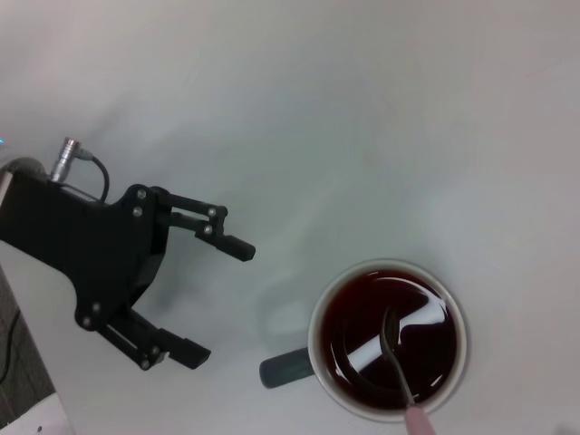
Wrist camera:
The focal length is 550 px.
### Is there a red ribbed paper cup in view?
No

